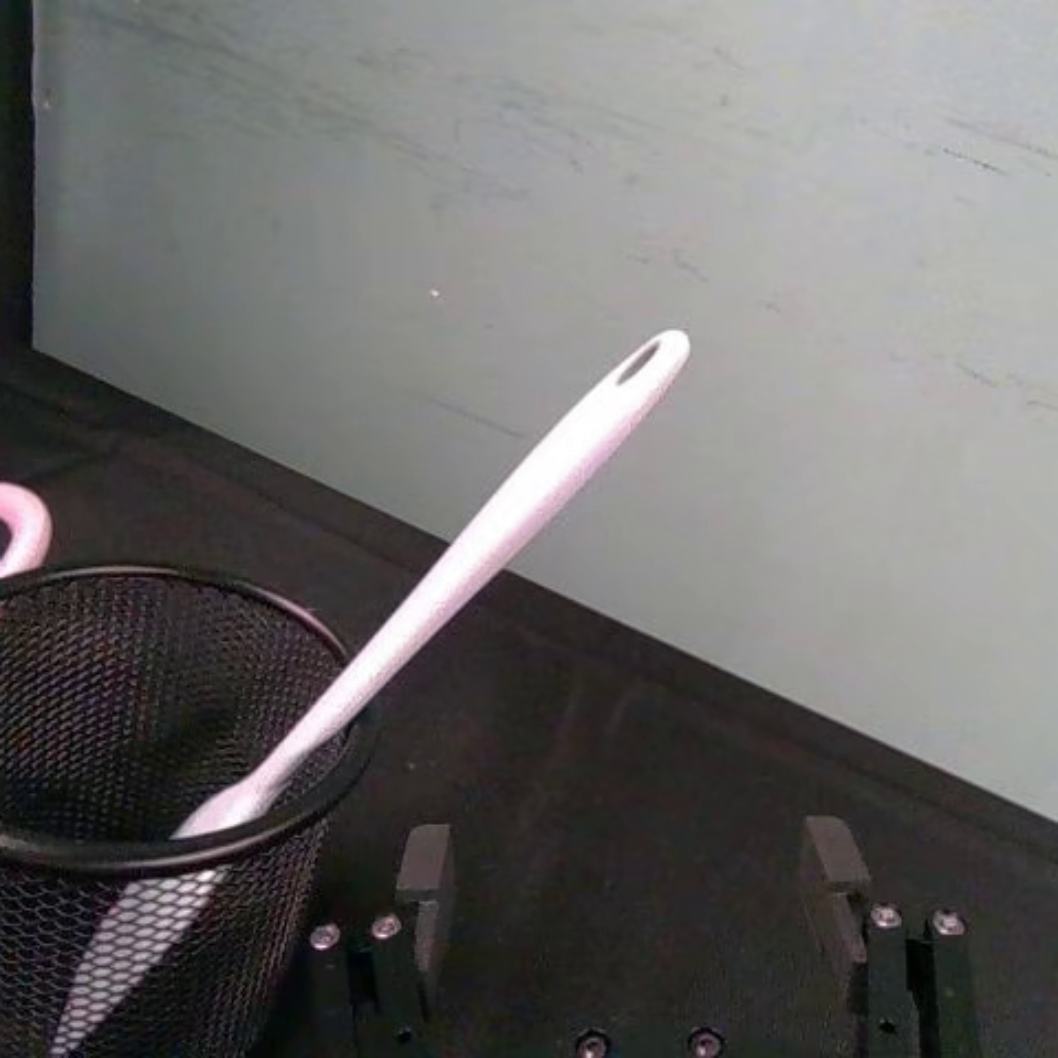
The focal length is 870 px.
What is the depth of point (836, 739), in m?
0.411
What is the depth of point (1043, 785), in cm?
73.3
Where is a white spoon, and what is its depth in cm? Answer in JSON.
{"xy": [155, 909], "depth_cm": 14.5}
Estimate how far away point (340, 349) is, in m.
0.784
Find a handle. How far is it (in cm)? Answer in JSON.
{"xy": [571, 452], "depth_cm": 16.7}
